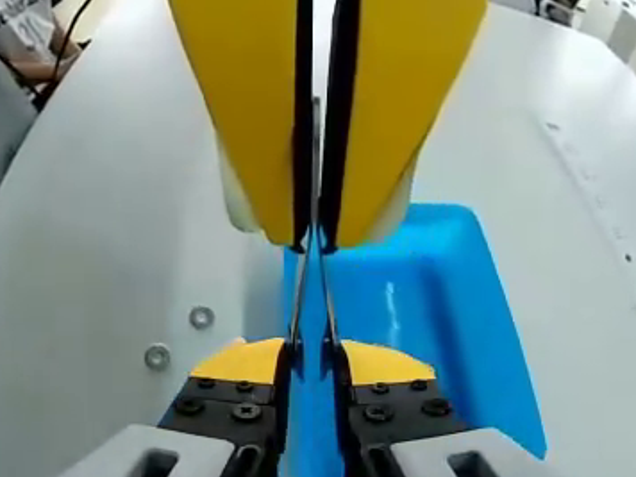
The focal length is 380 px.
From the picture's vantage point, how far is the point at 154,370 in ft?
0.645

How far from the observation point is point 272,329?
225 mm

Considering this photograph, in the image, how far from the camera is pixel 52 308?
0.201 meters

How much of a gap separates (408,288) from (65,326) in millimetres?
226

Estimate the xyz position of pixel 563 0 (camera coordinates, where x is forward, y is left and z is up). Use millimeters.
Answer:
(1552, -1482, 1323)

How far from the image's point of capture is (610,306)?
260 millimetres

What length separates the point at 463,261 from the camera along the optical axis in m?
0.233

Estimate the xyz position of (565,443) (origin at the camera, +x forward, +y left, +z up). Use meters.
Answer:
(0.193, -0.167, -0.152)

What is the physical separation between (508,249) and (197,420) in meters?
0.280

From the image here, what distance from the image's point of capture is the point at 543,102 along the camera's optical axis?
17.21 inches

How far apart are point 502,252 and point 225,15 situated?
0.288 meters

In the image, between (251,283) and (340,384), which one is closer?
(340,384)

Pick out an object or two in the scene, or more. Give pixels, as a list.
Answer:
- tweezers (299, 301)

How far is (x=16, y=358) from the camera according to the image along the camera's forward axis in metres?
0.176

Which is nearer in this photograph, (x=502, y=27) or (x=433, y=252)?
(x=433, y=252)

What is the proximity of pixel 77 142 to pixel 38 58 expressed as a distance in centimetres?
59.4

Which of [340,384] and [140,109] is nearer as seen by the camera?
[340,384]

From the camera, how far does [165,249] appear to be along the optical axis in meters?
0.242
